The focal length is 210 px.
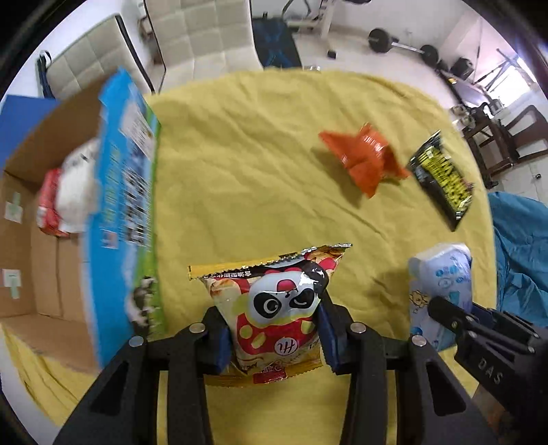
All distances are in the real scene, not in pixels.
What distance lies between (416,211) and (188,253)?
26.2 cm

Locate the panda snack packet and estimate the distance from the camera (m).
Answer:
(274, 308), 0.084 m

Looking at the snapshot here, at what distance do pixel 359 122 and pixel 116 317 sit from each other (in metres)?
0.314

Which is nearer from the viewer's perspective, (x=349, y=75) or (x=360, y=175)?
(x=360, y=175)

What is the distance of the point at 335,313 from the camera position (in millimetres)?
85

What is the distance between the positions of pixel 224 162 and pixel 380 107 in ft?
0.748

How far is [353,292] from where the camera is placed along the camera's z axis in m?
0.198

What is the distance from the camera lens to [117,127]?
111 mm

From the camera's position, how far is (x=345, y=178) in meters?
0.216

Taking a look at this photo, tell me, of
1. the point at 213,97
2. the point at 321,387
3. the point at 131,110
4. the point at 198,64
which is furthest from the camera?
the point at 198,64

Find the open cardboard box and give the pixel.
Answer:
(31, 246)

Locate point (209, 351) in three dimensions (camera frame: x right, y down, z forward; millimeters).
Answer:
(-25, 44, 66)

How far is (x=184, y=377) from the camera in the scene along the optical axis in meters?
0.048

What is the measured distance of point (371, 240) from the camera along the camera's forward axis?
0.207 metres

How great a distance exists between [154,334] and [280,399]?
0.147 m

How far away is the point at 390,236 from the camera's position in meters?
0.207

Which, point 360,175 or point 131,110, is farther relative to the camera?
point 360,175

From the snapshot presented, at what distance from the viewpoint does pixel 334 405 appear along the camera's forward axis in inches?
6.92

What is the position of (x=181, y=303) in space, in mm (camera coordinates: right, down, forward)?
(-95, 70, 188)
